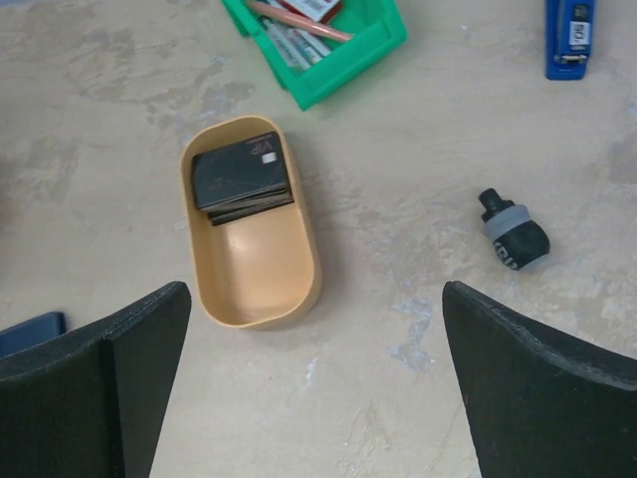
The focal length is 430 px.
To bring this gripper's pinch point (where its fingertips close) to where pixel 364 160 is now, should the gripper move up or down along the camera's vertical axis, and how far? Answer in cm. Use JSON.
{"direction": "up", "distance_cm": 9.0}

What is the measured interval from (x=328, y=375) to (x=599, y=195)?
0.875ft

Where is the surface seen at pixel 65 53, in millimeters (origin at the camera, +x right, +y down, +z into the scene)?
(-314, -230, 535)

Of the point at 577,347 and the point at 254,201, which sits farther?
the point at 254,201

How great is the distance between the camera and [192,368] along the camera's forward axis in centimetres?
38.4

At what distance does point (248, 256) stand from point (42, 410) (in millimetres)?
328

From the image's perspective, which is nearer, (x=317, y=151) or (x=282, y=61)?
(x=282, y=61)

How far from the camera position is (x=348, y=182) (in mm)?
402

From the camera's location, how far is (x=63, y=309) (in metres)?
0.431

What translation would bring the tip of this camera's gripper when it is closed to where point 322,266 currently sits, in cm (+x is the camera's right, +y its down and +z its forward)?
(0.5, 0.7, 23.5)

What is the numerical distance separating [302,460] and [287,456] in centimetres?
1.3

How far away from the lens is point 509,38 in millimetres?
408

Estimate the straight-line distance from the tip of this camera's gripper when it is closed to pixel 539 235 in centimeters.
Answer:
23.8

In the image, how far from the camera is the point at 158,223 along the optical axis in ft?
1.426

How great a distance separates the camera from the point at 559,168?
1.193 feet

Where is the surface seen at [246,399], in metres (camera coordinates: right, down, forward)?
(-0.062, 0.137, 0.367)

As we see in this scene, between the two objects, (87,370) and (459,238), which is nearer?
(87,370)

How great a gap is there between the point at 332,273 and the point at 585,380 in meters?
0.313

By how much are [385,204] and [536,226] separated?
0.409 feet

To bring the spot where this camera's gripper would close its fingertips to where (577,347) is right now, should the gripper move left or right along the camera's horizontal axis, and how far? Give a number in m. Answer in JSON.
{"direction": "right", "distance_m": 0.055}

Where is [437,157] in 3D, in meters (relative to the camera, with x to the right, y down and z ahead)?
(0.107, -0.073, 0.390)

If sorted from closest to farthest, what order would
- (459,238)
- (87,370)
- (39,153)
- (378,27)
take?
1. (87,370)
2. (459,238)
3. (378,27)
4. (39,153)

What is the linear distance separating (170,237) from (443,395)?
0.289m

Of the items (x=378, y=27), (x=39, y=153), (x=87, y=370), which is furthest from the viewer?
(x=39, y=153)

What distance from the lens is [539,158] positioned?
37.0 cm

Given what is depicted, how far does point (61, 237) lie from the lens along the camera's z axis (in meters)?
0.457

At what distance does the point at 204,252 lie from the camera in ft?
1.256
